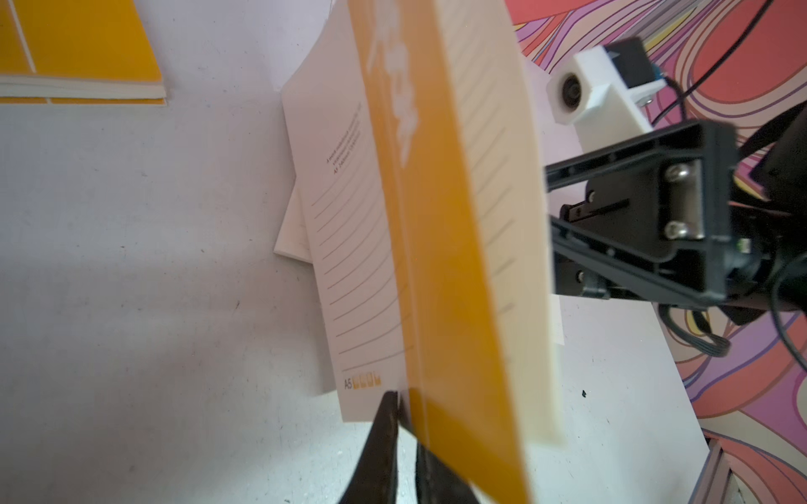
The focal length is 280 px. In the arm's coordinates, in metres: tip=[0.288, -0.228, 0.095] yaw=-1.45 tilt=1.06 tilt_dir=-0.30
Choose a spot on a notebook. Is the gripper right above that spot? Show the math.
Notebook: pixel (77, 55)
Going straight down, the gripper lands at: (347, 404)
Offset right in the picture ≈ -0.138 m
Offset up in the picture ≈ 0.135 m
Picture right, in the arm's axes = (cos(yaw), sin(yaw)) = (cos(-1.45), sin(-1.45)) = (0.121, -0.993)
Picture up, in the arm's axes = (-sin(yaw), cos(yaw)) = (0.993, 0.121)
Move = offset right × picture right + offset up × picture up = -0.138 × (0.121, -0.993) + 0.135 × (0.993, 0.121) = (0.117, 0.153) m
Target = tip + move = (0.288, -0.228) + (0.117, 0.153) = (0.405, -0.075) m
Length of the move = √(0.117² + 0.153²) = 0.193 m
Lined up (within 0.02 m)? 0.193 ≥ 0.02, so no
